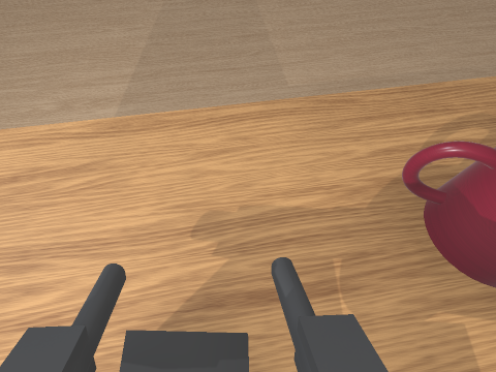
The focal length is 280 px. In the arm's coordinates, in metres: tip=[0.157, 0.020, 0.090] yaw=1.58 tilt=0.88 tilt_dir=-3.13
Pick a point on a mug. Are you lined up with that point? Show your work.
Mug: at (492, 207)
Where the gripper would land, going straight down: (203, 284)
Gap right in the image ~ 0.170 m
Gap up in the image ~ 0.026 m
Image right, in the arm's axes = (cos(yaw), sin(yaw)) = (cos(1.58), sin(1.58)) = (-0.009, 1.000)
Image up, in the arm's axes = (-sin(yaw), cos(yaw)) = (-1.000, -0.009)
Move = gap right * image right + gap up * image up = 0.170 * (-0.009, 1.000) + 0.026 * (-1.000, -0.009) = (-0.028, 0.170) m
New position = tip + move = (0.157, 0.020) + (-0.028, 0.170) = (0.129, 0.190) m
Distance to move = sqrt((-0.028)**2 + 0.170**2) = 0.172 m
Lined up (within 0.02 m)? 0.172 >= 0.02, so no
